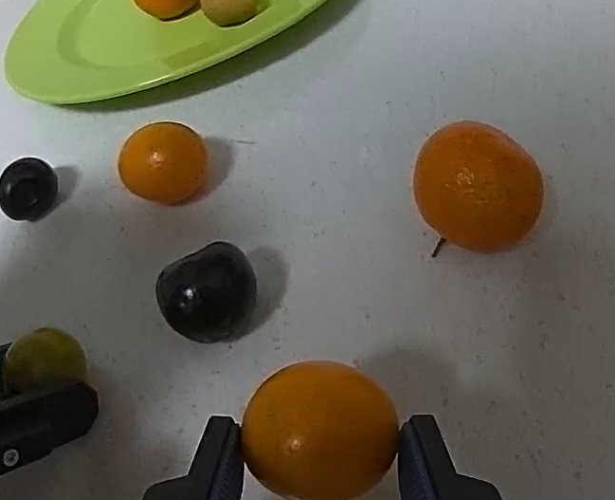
| distance between the surface at (553, 118) and the surface at (42, 491) | 229 mm |
| the surface at (254, 321) → the surface at (247, 492) length | 56 mm |
| the surface at (294, 295) camera range | 188 mm |
| the surface at (553, 118) depth estimate | 212 mm |
| the surface at (254, 321) z-depth | 185 mm |
| the surface at (247, 492) distance from lens | 153 mm |
